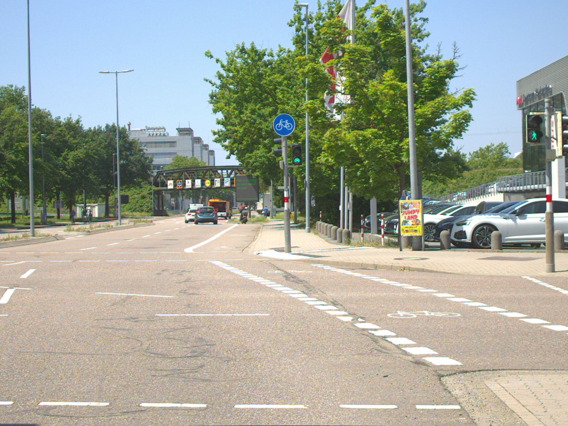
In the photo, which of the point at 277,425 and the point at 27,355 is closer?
the point at 277,425

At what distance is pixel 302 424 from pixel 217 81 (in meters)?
59.4

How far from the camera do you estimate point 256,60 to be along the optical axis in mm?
65868

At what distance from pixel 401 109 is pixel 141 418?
25.0 meters

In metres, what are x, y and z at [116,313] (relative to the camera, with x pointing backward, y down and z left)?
(-15.23, 1.25, 2.09)

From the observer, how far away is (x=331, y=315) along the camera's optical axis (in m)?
14.9

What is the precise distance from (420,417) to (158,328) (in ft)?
19.2

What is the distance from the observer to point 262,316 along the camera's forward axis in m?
14.8

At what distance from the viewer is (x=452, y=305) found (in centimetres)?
1607

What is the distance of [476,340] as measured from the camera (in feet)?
40.8

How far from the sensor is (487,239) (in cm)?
3247

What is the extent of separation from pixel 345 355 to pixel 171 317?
4032mm

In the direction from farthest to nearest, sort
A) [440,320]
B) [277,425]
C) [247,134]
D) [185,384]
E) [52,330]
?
[247,134]
[440,320]
[52,330]
[185,384]
[277,425]

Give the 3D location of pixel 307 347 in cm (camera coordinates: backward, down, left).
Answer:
(-1190, 130, -23)

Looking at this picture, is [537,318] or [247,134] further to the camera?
[247,134]

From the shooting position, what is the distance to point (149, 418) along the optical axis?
8.22m

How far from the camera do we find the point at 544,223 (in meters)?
32.3

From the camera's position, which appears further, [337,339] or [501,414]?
[337,339]

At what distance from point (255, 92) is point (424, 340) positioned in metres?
54.8

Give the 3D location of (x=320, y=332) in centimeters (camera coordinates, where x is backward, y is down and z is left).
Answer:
(-1321, 128, -40)

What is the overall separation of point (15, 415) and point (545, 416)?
3.62 meters

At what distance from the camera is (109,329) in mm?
13479

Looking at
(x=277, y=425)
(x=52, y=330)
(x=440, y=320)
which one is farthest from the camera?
(x=440, y=320)
